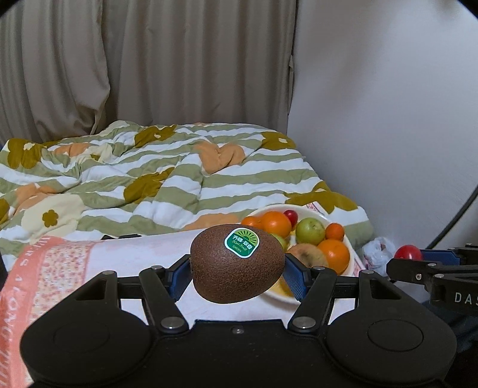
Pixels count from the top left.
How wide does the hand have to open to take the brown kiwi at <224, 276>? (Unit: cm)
I'd say 6 cm.
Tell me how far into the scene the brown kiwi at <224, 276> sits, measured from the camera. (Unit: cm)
About 12 cm from the camera.
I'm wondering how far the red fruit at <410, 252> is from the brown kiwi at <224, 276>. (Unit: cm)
15 cm or so.
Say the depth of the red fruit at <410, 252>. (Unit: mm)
Roughly 140 mm.
